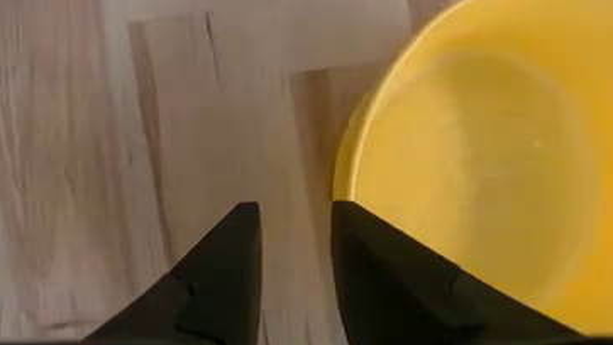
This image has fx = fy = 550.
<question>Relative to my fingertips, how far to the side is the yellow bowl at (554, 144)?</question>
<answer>It's 9 centimetres right.</answer>
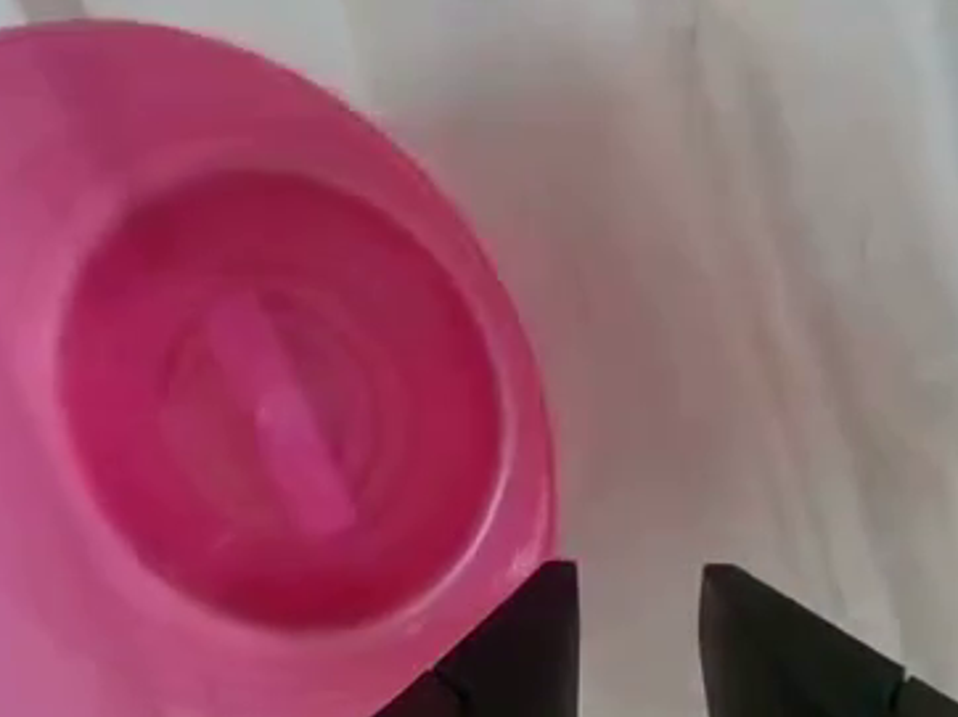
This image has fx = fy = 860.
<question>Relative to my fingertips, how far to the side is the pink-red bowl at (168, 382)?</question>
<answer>It's 8 centimetres left.</answer>
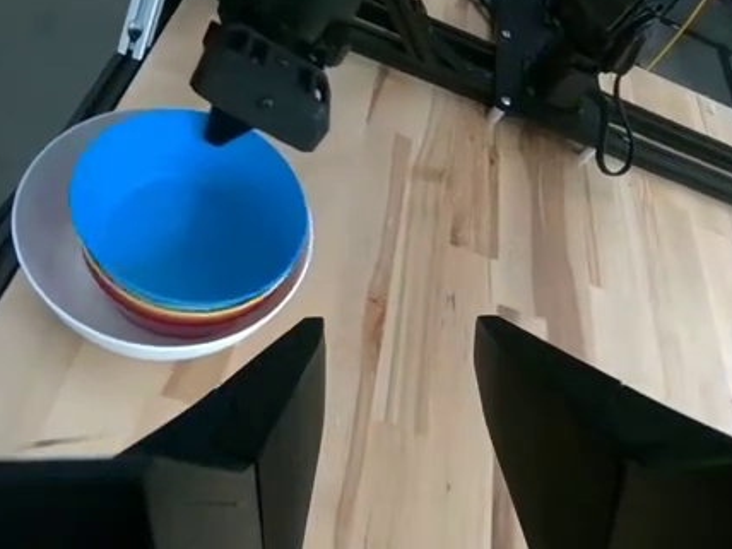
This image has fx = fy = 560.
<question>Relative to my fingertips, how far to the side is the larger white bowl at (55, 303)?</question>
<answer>It's 16 centimetres left.</answer>
